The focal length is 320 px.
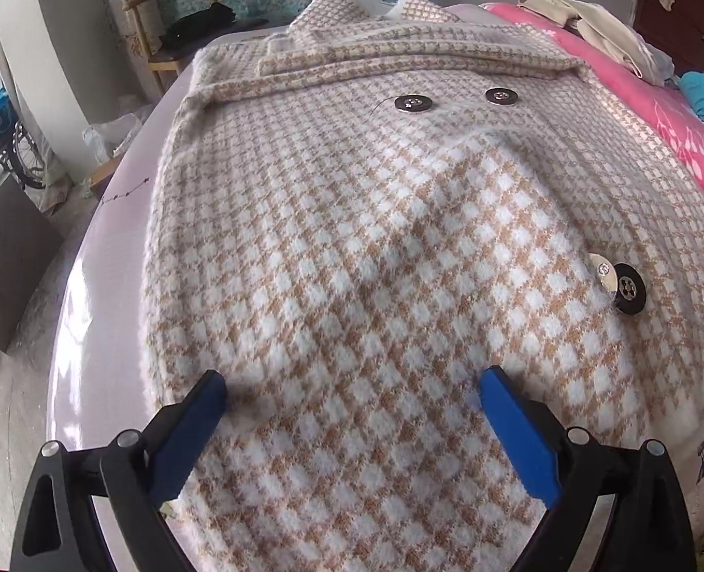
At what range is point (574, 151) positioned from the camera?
6.84 inches

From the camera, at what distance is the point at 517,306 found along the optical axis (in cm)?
10.8

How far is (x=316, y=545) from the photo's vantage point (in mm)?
79

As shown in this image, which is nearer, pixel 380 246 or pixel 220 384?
pixel 220 384

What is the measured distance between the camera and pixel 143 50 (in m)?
0.78

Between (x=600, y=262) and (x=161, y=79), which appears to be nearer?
(x=600, y=262)

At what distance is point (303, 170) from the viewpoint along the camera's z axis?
0.537ft

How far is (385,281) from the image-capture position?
12.1cm

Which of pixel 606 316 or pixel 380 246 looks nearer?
pixel 606 316

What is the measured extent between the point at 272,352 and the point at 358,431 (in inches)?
1.62

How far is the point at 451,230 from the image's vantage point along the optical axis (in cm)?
12.9

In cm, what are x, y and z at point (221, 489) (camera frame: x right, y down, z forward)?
(-4.5, 7.0, 8.7)

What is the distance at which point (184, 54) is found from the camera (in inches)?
28.24

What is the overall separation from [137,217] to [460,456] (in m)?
0.23

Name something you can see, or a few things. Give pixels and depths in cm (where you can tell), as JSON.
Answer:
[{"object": "pale pink bed", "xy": [108, 287], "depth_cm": 15.2}, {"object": "large tan-and-white houndstooth coat", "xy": [377, 245], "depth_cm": 12.6}, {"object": "wooden chair", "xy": [142, 33]}]

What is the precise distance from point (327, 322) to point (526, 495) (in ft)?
0.32

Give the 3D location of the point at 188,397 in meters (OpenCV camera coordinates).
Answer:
(-0.052, 0.035, 0.087)

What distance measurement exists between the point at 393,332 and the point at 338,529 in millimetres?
72
